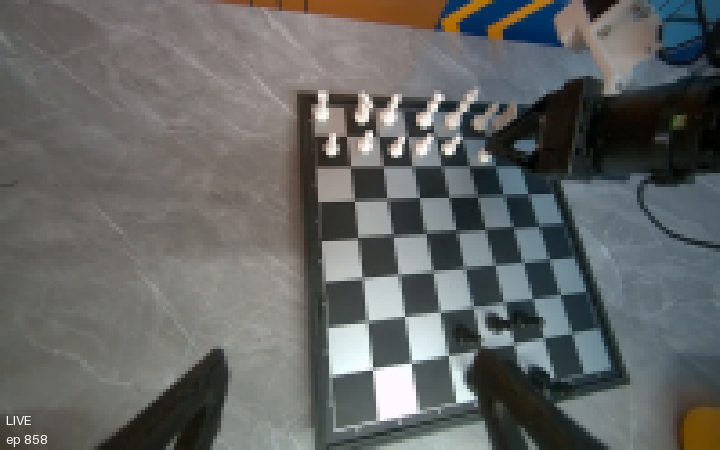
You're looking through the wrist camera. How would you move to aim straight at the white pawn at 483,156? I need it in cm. Approximately 15.9 cm to the right and 1.8 cm up.
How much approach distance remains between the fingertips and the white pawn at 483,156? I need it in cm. 23.4 cm forward.
